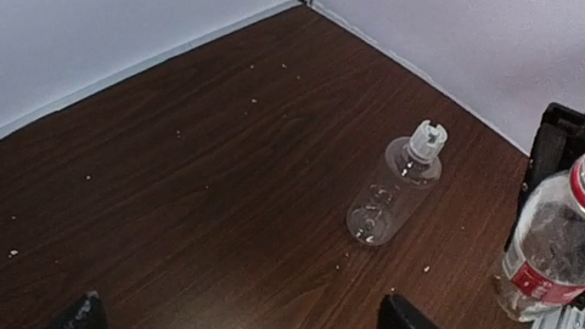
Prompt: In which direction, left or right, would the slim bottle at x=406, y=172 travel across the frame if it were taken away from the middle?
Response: right

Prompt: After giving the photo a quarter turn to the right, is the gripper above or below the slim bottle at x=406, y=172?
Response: above

